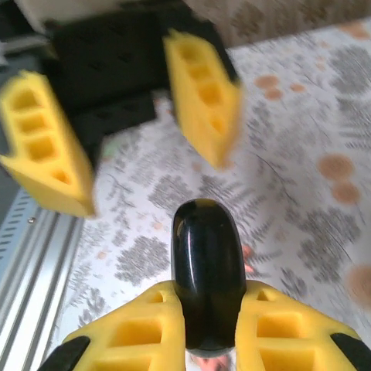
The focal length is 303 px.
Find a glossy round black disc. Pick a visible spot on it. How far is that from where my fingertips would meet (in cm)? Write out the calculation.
Where the fingertips would meet: pixel (209, 300), depth ≈ 9.3 cm
Glossy round black disc: pixel (204, 256), depth ≈ 8.2 cm
Ahead = object depth − fingertip depth = 8.2 − 9.3 = -1.1 cm
Right of the fingertips ≈ -0.1 cm
Down from the fingertips ≈ -1.6 cm
Distance = √(ahead² + right² + down²) = √((-1.1)² + (-0.1)² + (-1.6)²) = 1.9 cm
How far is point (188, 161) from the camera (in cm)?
42.1
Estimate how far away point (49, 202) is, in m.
0.12
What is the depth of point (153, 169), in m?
0.43
